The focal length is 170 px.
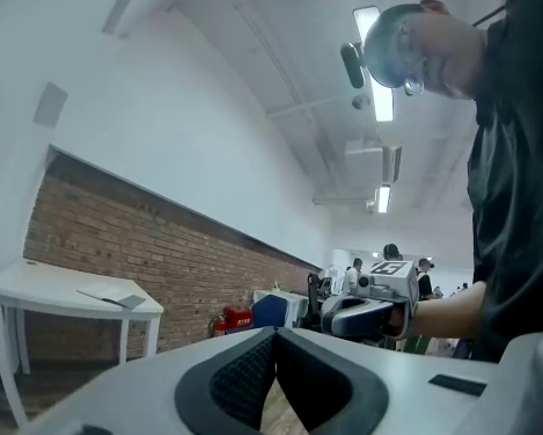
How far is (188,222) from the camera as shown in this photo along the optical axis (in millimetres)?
1515

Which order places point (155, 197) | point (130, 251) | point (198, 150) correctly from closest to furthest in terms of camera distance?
point (130, 251) → point (155, 197) → point (198, 150)

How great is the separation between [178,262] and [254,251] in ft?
3.573

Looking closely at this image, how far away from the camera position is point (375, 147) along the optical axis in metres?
2.089

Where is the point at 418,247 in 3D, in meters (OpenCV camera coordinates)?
(3.777, 0.656, 3.651)

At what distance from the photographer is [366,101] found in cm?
160.1

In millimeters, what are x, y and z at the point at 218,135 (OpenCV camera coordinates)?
(-518, -820, 1644)

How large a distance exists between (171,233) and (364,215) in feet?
15.379

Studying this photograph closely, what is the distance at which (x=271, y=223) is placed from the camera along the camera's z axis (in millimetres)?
2449

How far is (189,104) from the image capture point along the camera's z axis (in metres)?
1.353

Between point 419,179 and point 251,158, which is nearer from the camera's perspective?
point 251,158

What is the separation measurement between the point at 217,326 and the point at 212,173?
5.154 ft

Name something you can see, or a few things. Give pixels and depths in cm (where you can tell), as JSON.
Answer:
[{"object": "open notebook", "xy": [114, 296], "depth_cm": 62.4}, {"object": "white table", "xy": [42, 288]}]

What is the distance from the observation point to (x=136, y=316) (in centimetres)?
61.5

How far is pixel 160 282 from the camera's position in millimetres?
1240

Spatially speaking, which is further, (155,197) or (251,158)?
(251,158)

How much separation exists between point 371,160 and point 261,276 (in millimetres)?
2305

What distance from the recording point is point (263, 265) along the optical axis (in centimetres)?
249.8
